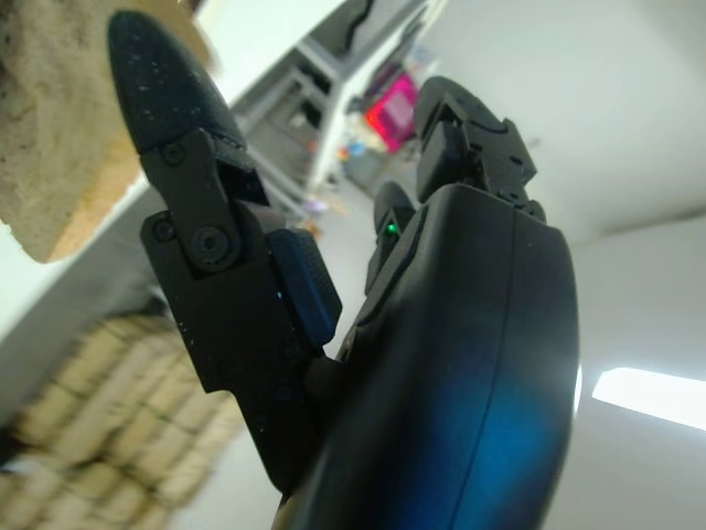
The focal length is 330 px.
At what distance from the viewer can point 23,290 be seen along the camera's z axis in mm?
452

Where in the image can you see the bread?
[55,133]
